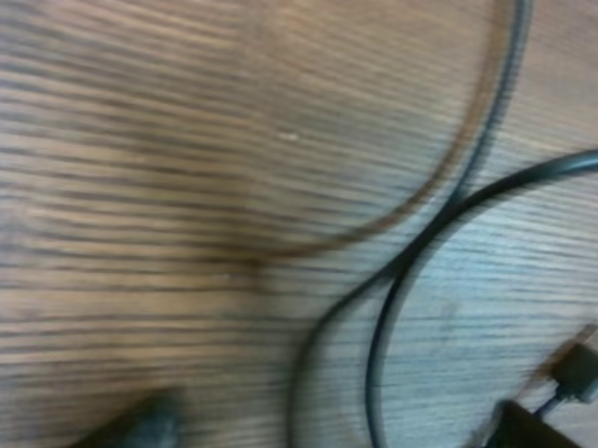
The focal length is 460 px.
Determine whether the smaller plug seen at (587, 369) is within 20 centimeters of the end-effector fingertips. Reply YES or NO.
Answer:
YES
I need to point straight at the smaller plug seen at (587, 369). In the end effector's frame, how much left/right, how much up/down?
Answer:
right by 8.7 centimeters / down by 3.1 centimeters
